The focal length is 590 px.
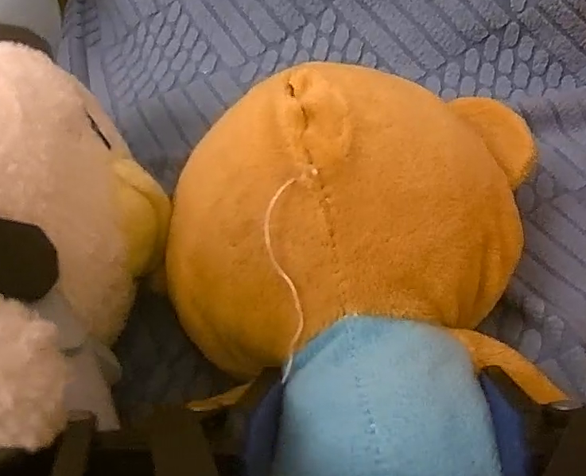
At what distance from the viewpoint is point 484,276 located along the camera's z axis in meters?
0.15

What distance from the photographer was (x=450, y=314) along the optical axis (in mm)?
141

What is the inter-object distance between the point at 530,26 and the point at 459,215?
0.16 m

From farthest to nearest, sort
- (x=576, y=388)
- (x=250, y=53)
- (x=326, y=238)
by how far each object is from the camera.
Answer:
1. (x=250, y=53)
2. (x=576, y=388)
3. (x=326, y=238)

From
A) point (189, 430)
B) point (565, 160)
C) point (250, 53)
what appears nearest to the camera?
point (189, 430)

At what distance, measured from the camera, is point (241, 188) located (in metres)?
0.15

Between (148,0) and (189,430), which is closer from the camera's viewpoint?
(189,430)

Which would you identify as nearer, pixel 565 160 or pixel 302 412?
pixel 302 412

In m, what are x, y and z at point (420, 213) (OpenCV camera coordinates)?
(0.032, -0.006, 0.145)

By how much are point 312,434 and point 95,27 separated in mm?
334

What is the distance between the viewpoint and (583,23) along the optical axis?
240 mm

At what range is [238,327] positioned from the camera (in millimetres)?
148

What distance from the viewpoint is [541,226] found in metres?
0.23

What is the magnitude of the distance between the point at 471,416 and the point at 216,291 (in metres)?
0.07

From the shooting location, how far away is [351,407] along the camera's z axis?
0.373 ft

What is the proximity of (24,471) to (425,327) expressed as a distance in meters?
0.09

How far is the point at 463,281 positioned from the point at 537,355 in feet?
0.26

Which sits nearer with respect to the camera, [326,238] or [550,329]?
[326,238]

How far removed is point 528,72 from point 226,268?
0.635 ft

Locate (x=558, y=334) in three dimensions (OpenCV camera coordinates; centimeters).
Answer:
(10.0, 3.6, 20.4)

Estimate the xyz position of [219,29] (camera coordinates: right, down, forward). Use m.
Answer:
(-0.045, -0.118, 0.320)

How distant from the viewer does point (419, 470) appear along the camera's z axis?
3.91 inches

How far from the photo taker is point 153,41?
1.119 feet
